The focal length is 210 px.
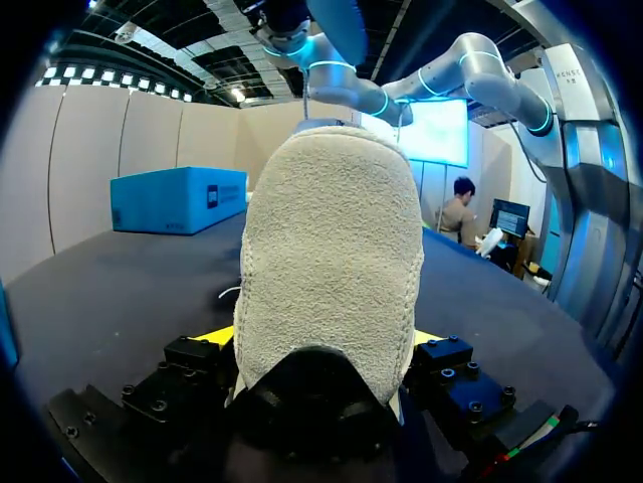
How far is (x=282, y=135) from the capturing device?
225.7 centimetres

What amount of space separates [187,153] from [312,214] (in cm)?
266.6

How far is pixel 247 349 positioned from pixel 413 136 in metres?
2.026

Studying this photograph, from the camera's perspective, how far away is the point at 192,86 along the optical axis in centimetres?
333.4

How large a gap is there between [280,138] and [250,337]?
260.7 cm

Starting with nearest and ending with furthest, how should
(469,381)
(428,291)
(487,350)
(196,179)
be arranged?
(469,381) → (487,350) → (428,291) → (196,179)

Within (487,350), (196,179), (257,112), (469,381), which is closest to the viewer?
(469,381)

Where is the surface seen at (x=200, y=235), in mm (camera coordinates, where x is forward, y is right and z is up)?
(383, -242, 22)

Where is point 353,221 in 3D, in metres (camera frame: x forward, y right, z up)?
(0.064, 0.010, 0.007)

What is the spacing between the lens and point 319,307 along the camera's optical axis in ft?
0.197

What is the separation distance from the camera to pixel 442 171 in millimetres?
1799

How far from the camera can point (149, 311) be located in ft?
0.464

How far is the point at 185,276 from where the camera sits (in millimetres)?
218

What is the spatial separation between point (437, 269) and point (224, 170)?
1.787 ft

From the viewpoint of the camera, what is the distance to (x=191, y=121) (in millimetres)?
1846

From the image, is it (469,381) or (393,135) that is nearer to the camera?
(469,381)

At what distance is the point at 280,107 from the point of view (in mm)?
2166

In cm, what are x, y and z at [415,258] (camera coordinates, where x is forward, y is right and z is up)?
(6.7, 3.2, -0.4)

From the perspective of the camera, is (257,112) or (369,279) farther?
(257,112)

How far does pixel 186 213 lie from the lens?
1.198 ft

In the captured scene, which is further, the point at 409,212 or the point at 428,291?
the point at 428,291

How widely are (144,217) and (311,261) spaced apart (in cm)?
50.7

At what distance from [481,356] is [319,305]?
0.160m
